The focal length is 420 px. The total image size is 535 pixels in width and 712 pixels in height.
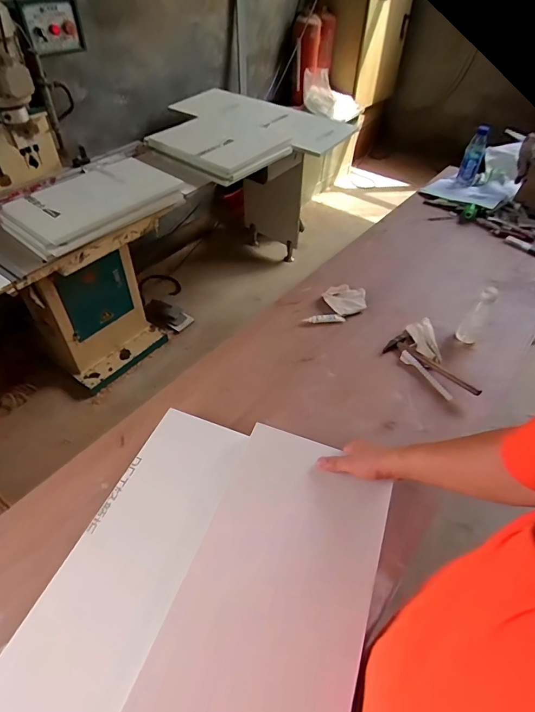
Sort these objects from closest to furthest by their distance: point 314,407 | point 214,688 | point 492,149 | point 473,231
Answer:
point 214,688 → point 314,407 → point 473,231 → point 492,149

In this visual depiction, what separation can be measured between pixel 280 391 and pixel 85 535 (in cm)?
47.5

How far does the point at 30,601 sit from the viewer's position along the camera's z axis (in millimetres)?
651

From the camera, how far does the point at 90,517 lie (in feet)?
2.405

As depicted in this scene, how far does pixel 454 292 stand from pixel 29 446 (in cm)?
164.4

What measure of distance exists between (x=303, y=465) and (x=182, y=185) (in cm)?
119.0

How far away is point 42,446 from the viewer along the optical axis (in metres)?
1.680

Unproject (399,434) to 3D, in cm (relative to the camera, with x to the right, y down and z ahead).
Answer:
(28.4, 16.9, 90.0)

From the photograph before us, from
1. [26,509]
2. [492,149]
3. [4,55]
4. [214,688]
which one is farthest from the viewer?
[492,149]

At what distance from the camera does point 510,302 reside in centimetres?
122.2

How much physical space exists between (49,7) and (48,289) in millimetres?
927

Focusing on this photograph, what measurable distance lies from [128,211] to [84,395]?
0.871m

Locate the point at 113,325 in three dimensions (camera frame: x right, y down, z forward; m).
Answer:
(-0.722, -0.141, 1.956)

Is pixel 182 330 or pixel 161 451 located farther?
pixel 182 330

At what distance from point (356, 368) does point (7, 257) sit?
1.107m

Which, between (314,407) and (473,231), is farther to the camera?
(473,231)

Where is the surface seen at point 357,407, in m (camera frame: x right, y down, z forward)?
(0.203, 0.117, 0.942)

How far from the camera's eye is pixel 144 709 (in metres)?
0.620

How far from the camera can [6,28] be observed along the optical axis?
1166 millimetres

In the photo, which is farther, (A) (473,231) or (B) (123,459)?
(A) (473,231)

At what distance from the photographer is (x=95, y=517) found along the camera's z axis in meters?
0.703

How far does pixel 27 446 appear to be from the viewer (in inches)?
64.90

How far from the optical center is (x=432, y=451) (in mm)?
614
